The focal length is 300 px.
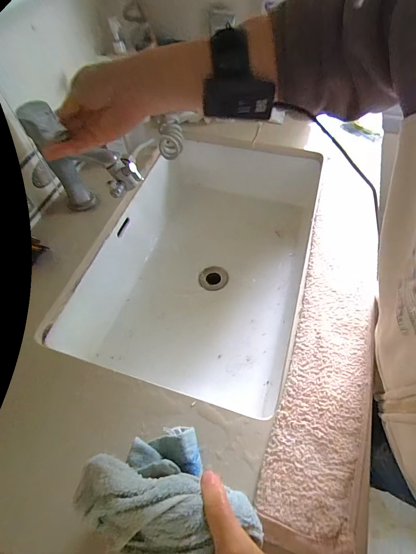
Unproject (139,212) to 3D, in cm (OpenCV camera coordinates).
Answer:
(-14.2, -13.5, 62.7)

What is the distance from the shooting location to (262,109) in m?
0.298

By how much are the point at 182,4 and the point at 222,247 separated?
58.4 centimetres

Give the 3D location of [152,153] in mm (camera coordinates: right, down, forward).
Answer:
(-113, -252, 615)

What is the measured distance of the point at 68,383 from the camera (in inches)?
15.12

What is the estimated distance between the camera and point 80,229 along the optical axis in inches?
21.54

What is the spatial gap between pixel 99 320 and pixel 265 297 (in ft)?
1.030

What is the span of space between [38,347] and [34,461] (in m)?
0.133

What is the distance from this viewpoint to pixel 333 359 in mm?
372

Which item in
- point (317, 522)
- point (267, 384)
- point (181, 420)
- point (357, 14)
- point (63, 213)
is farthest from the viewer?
point (63, 213)

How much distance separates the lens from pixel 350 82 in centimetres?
27.6

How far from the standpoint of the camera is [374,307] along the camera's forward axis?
0.412 meters

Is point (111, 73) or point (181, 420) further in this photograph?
point (181, 420)

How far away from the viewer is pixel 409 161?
0.246 m

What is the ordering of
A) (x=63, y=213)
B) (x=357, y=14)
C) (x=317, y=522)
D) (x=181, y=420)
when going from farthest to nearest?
(x=63, y=213)
(x=181, y=420)
(x=317, y=522)
(x=357, y=14)

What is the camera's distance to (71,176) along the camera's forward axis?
499 mm

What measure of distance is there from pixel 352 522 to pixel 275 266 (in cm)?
41.7

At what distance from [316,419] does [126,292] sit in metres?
0.404

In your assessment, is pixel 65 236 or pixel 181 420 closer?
pixel 181 420

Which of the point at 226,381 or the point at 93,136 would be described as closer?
the point at 93,136

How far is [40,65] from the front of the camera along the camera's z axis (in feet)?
1.578

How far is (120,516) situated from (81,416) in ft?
0.531

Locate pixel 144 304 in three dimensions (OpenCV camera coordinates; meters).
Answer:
(-0.124, 0.054, 0.589)
